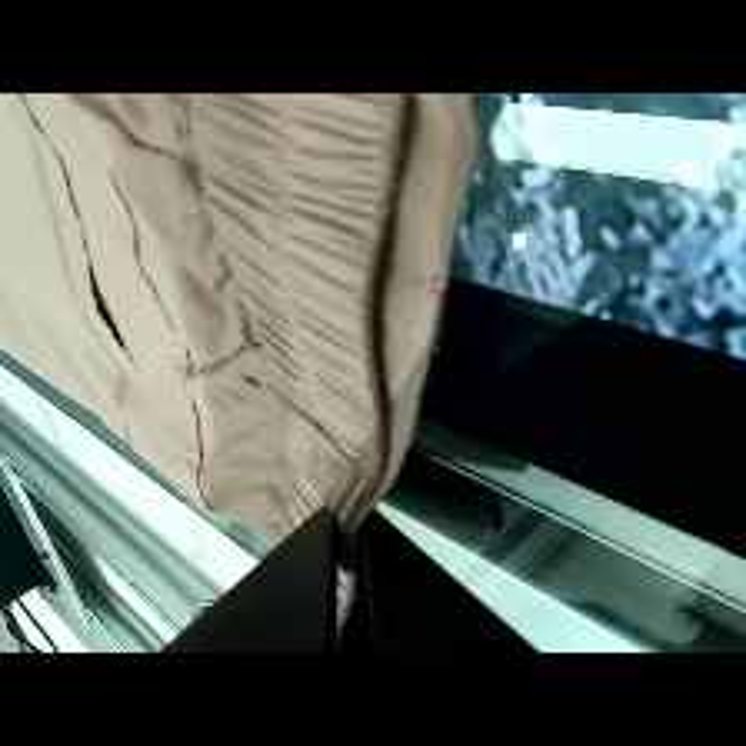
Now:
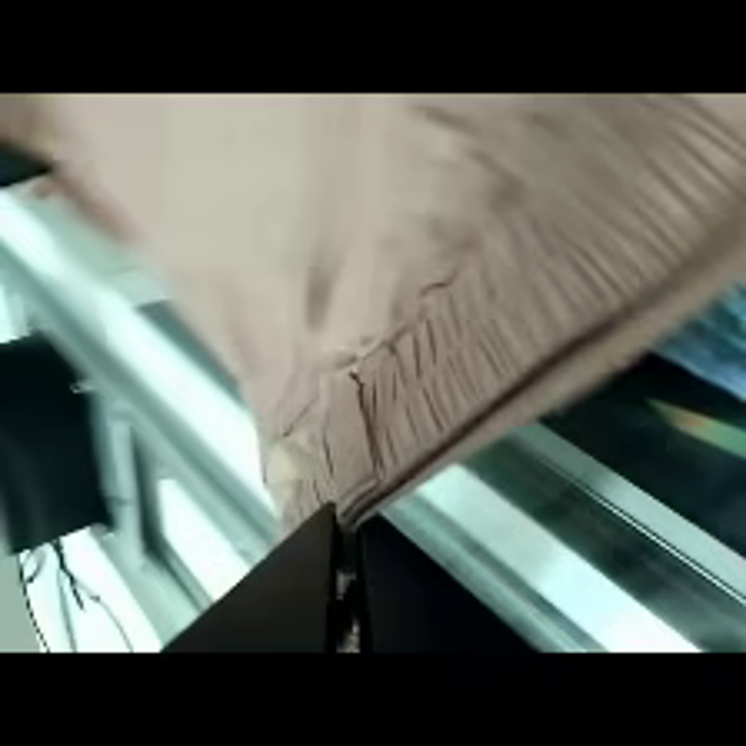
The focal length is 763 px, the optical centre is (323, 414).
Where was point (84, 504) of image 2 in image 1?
[25, 566]
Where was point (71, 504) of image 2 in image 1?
[11, 569]
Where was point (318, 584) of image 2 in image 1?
on the gripper
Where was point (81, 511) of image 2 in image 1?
[24, 573]
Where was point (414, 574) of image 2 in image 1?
on the gripper
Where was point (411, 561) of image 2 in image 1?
on the gripper
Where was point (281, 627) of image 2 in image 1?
on the gripper
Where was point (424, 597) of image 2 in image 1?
on the gripper
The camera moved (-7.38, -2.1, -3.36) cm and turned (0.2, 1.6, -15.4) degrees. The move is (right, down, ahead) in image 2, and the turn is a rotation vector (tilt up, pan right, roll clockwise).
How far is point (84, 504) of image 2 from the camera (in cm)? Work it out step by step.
Match in image 1: (25, 566)
Lens distortion: small
Without the rotation = (25, 566) rotated by (-0.2, -1.6, 15.4) degrees = (-30, 482)
Disparity in x = -30 − 84 = -114 px
Pixels from centre = -30 − 323 = -353 px
Depth = (focal length × move right − pixels from centre × move ahead) / disparity = (763 × (-7.38) − (-353) × (-3.36)) / (-114) = (-5630.94 − 1186.08) / (-114) = -6817.02 / (-114) = 59.8 cm
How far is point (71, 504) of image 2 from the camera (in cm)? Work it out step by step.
Match in image 1: (11, 569)
Lens distortion: small
Without the rotation = (11, 569) rotated by (-0.2, -1.6, 15.4) degrees = (-45, 481)
Disparity in x = -45 − 71 = -116 px
Pixels from centre = -45 − 323 = -368 px
Depth = (focal length × move right − pixels from centre × move ahead) / disparity = (763 × (-7.38) − (-368) × (-3.36)) / (-116) = (-5630.94 − 1236.48) / (-116) = -6867.42 / (-116) = 59.2 cm
